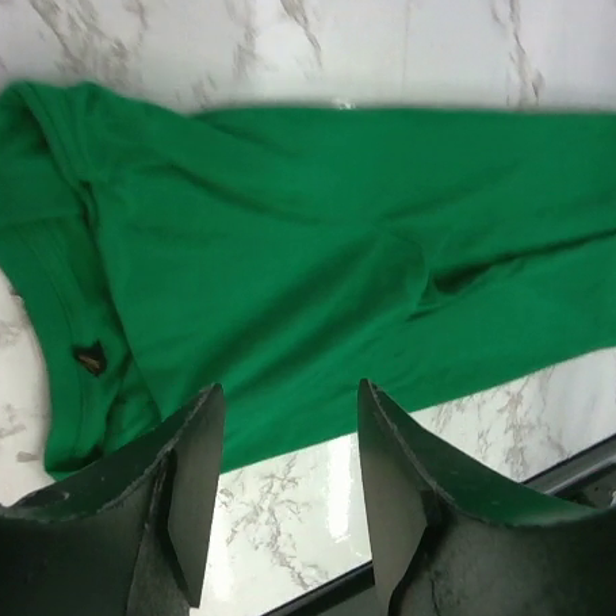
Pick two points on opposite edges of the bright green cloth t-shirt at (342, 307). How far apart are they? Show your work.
Actual size ≈ 21.0 cm
Edges: (336, 434), (353, 110)
Apparent size = √((353 − 336)² + (434 − 110)²) = 324 px
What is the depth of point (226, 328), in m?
0.291
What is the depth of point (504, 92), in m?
0.339
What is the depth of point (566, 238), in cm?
41.8
